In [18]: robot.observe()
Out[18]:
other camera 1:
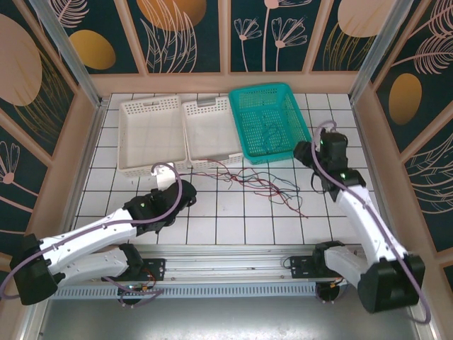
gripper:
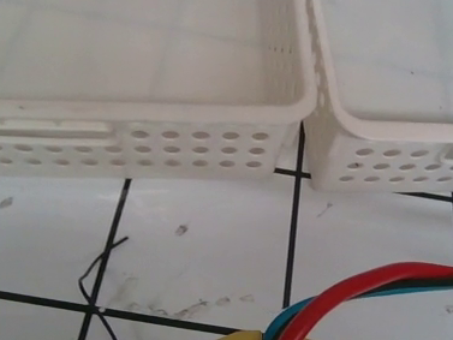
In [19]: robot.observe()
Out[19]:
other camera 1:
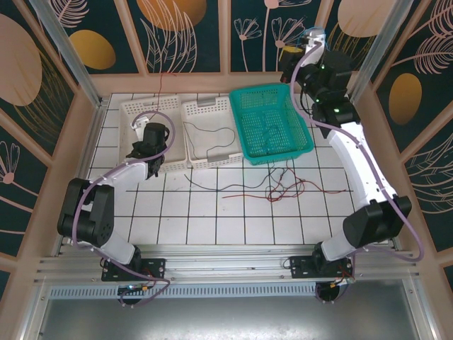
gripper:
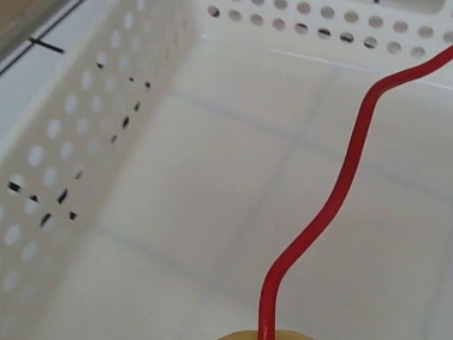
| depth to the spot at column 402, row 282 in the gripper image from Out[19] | 22.5 centimetres |
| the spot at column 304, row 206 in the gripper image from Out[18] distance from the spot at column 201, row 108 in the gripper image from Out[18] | 10.2 centimetres |
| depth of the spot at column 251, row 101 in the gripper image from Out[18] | 31.2 centimetres |
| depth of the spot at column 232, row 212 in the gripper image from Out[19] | 25.3 centimetres |
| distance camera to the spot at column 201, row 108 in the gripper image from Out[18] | 21.0 centimetres |
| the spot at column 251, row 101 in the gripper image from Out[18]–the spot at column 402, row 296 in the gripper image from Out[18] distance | 15.1 centimetres |
